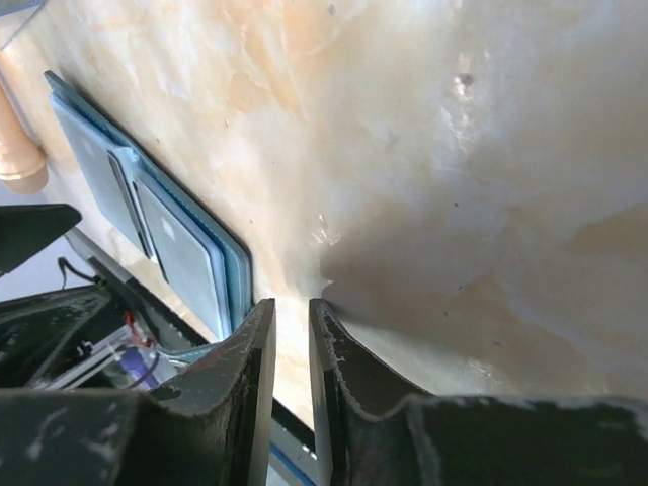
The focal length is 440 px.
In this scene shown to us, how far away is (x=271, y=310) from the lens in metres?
0.130

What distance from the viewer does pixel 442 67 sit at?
6.9 cm

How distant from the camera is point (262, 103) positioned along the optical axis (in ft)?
0.357

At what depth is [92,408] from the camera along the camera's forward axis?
0.103 ft

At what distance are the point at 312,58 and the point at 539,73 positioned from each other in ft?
0.146

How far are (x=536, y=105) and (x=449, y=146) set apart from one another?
1.7 centimetres

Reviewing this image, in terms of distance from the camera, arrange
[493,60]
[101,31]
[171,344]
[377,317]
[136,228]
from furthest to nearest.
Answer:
1. [171,344]
2. [136,228]
3. [101,31]
4. [377,317]
5. [493,60]

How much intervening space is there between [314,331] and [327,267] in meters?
0.024

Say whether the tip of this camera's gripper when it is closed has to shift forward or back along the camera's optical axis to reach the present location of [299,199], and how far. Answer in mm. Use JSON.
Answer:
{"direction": "back", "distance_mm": 27}

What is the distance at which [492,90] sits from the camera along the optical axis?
0.065 m

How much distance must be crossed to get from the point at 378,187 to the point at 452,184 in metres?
0.019

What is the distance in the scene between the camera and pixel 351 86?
0.085 meters

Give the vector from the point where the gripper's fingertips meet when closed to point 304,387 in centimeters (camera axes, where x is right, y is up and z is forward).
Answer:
(0.1, -5.0, 6.8)

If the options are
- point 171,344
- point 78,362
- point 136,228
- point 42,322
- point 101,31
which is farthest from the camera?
point 78,362

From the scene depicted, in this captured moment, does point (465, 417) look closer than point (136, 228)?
Yes

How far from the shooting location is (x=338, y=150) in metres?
0.098

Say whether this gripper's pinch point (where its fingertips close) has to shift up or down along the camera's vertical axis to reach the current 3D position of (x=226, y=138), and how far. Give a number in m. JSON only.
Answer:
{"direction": "up", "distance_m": 0.053}

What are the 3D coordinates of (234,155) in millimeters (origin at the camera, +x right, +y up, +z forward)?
(-28, 27, 135)

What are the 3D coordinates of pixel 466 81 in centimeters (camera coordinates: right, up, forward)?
(2.2, 2.5, 6.7)

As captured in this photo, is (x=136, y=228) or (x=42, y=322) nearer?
(x=42, y=322)

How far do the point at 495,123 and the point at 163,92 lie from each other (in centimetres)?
11.8

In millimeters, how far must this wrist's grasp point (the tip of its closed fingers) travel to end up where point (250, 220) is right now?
33

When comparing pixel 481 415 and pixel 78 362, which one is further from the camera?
pixel 78 362

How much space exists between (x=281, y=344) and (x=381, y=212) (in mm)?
120

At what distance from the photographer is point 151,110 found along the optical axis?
163mm

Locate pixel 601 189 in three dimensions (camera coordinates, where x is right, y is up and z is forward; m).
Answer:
(0.038, 0.007, 0.062)

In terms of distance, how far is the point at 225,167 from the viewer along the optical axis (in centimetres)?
14.4
